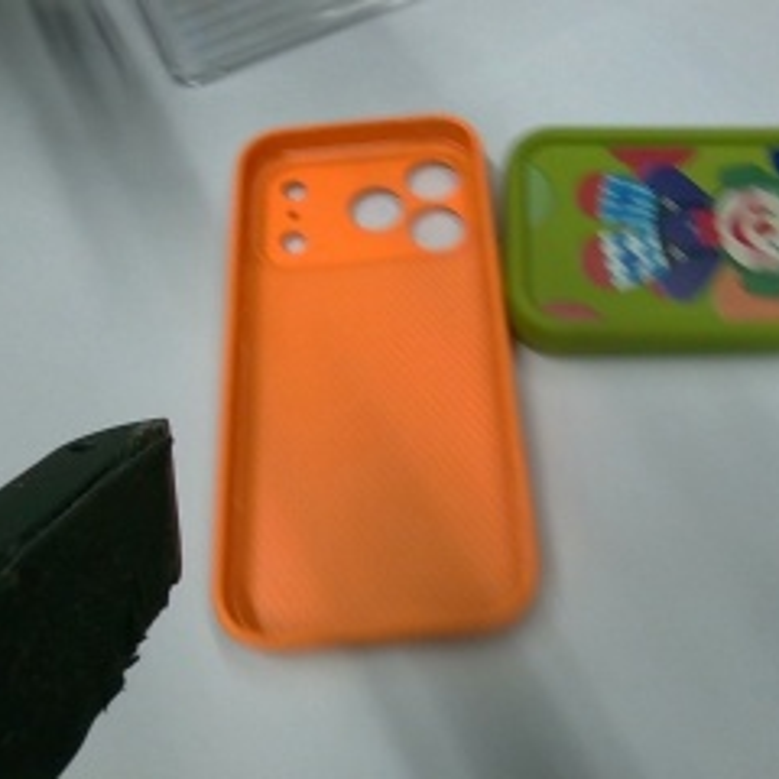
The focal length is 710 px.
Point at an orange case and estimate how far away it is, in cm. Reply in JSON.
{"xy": [378, 546], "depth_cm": 17.3}
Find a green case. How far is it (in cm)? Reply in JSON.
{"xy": [705, 238], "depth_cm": 20.0}
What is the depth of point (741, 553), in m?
0.171
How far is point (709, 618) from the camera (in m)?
0.165
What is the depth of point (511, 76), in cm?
25.0
